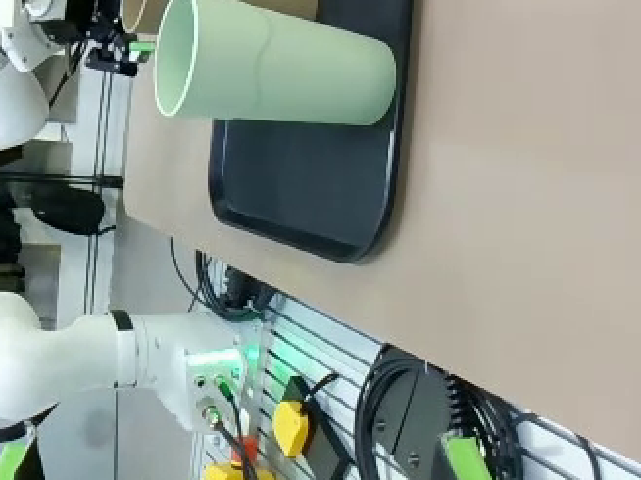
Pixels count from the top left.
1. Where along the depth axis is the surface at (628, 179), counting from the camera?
0.338 metres
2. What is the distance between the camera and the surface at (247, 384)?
0.991 metres
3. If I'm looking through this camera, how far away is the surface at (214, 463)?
1.030 metres
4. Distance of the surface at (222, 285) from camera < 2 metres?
yes
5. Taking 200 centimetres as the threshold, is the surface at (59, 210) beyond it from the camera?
yes
